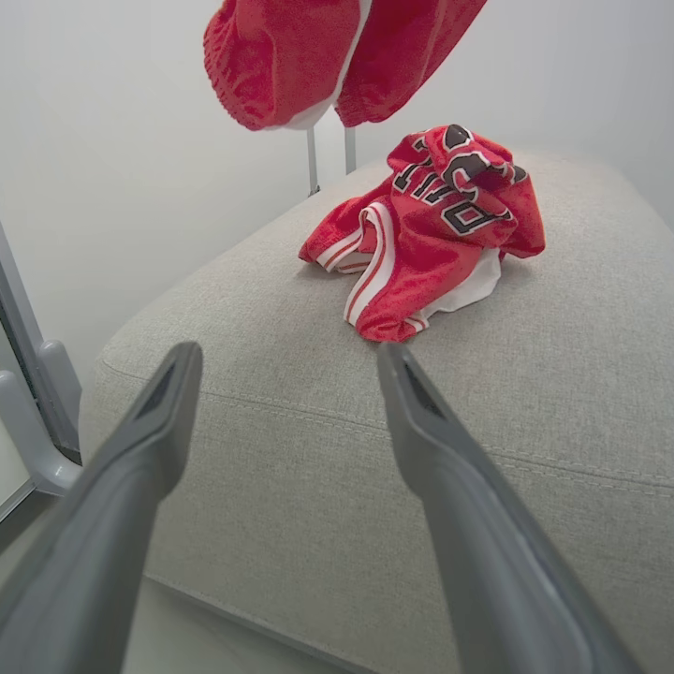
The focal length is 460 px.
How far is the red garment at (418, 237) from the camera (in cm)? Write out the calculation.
True size ≈ 13.7 cm
Opposite edges: (350, 293), (512, 162)
Apparent size = √((512 - 350)² + (293 - 162)²) = 208 px
Depth = focal length × true size / apparent size = 460 × 13.7 / 208 = 30.3 cm
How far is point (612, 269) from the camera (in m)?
0.380
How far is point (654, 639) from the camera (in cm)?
23.1
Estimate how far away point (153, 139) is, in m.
0.780
